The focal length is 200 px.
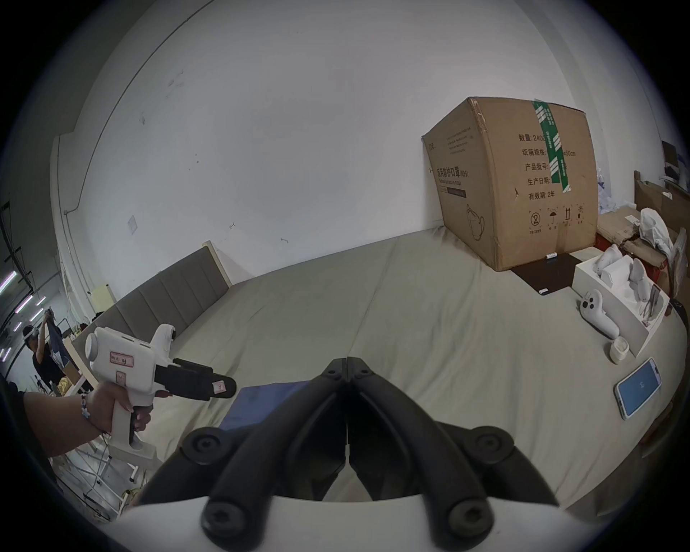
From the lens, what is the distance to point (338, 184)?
3.371 ft

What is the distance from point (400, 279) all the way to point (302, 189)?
2.522 ft

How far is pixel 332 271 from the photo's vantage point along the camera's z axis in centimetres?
91.7

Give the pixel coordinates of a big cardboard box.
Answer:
(516, 178)

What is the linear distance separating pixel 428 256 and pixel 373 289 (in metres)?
0.27

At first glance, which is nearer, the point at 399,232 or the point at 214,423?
the point at 214,423

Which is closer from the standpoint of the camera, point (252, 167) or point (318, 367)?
point (318, 367)

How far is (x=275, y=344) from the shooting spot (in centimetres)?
54.5

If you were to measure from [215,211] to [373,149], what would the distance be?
108.8 cm

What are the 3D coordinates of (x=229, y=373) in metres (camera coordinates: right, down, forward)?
(-0.329, 0.276, 0.478)

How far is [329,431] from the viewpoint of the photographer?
7.1 centimetres

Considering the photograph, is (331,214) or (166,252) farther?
(166,252)

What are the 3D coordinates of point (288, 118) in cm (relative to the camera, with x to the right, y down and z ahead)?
(-31.2, -87.4, 87.9)

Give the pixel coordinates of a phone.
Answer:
(638, 387)

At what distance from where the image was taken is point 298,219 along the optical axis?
114.2 cm

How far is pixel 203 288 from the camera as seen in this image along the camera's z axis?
1137 millimetres

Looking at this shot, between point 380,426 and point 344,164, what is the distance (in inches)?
44.08

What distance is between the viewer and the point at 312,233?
3.839 feet

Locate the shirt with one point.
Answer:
[262,398]

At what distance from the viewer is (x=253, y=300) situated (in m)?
0.93
